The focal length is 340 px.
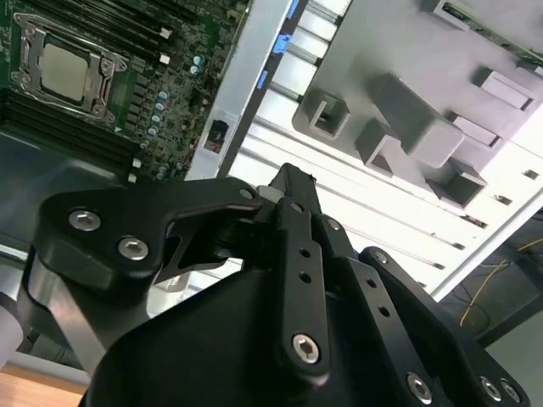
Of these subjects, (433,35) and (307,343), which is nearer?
(307,343)

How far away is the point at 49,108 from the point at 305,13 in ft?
0.89

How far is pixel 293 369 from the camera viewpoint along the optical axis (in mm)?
60

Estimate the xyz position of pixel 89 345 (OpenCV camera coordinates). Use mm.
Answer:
(-37, 29, 67)

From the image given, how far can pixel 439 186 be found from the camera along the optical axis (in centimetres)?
38.1

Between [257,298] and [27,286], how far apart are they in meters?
0.06

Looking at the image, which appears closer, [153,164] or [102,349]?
[102,349]

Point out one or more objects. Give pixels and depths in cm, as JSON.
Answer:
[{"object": "grey tray", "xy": [399, 94], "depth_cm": 28.5}]

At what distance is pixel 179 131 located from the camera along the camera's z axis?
1.150 ft

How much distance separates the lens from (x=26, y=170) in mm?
329

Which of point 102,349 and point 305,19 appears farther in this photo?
point 305,19

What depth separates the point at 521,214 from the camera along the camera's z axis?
0.41 metres

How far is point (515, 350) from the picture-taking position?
161.5 centimetres

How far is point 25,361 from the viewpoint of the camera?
0.92 meters

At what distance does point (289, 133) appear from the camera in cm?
36.8

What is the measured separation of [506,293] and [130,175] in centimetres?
183.2

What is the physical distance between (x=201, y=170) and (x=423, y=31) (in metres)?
0.25

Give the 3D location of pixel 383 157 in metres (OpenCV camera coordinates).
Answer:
(0.125, -0.048, 0.368)
